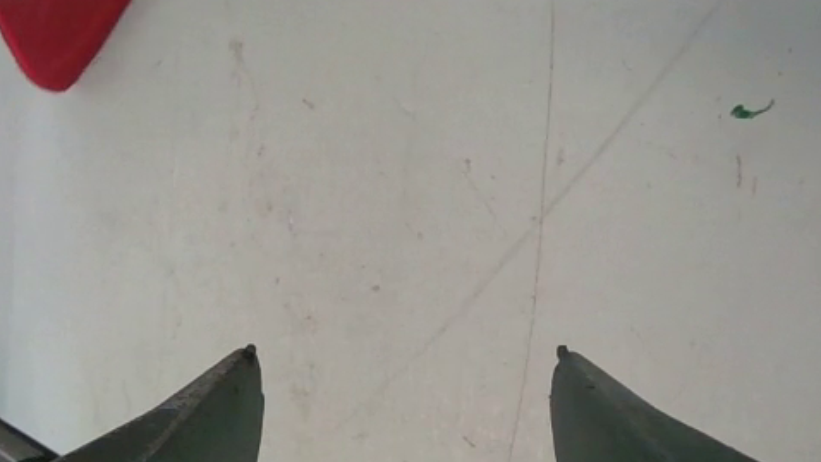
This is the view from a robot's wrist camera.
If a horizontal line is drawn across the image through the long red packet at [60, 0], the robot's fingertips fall below it.
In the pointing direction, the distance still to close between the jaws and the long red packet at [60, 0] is 28.8 cm.
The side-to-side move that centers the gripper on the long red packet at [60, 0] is 18.9 cm to the left.
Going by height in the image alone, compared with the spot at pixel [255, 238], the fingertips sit lower.
